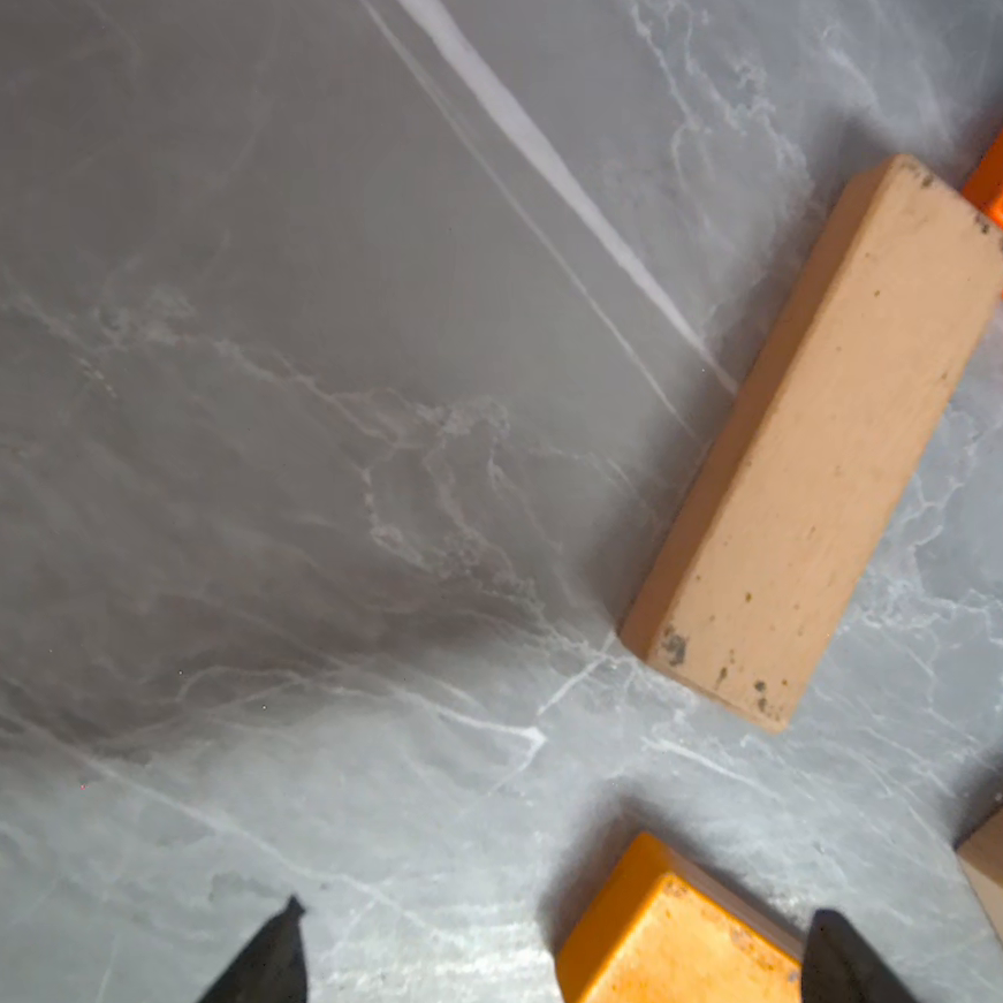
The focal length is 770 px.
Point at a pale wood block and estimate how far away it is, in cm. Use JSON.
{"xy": [911, 263], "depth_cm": 12.9}
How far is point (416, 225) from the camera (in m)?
0.12
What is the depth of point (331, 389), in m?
0.12
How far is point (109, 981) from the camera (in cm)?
12.2
